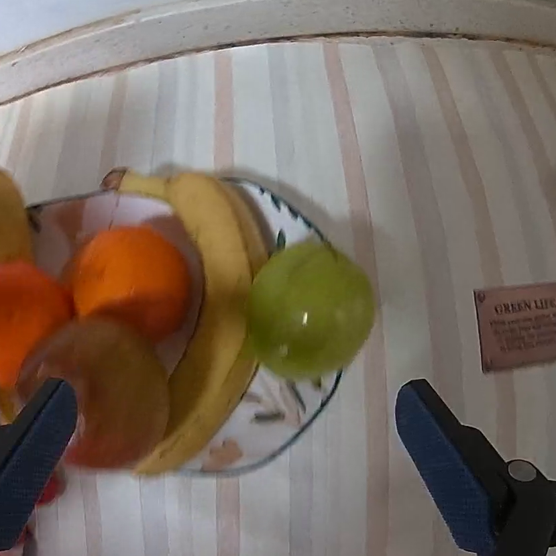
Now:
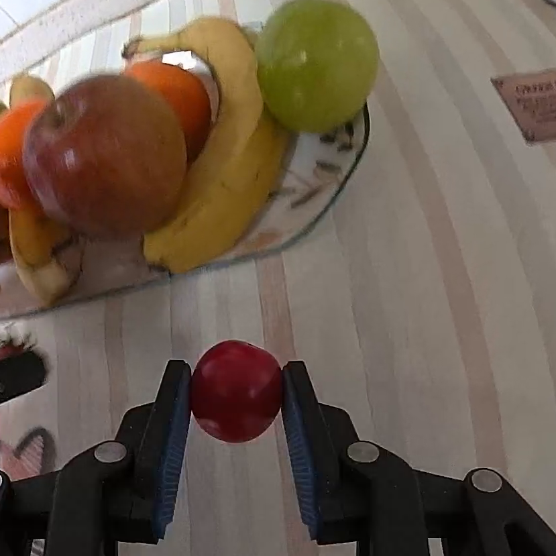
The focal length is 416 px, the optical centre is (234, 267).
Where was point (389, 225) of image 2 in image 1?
[335, 438]
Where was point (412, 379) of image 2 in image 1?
[324, 555]
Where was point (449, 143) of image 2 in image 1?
[410, 365]
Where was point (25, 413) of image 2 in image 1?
hidden
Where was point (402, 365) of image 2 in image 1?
[319, 545]
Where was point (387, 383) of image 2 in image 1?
[305, 555]
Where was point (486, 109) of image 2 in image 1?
[458, 330]
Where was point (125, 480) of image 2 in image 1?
on the gripper
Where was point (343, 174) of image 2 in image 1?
[306, 417]
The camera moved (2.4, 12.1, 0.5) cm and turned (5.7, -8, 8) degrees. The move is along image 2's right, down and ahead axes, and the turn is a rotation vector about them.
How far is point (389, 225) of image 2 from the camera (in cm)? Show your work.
Match in image 1: (335, 438)
Lens distortion: too large to triangulate
Estimated depth: about 18.1 cm
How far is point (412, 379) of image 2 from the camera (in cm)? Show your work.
Match in image 1: (324, 555)
Lens distortion: too large to triangulate
Estimated depth: about 15.5 cm
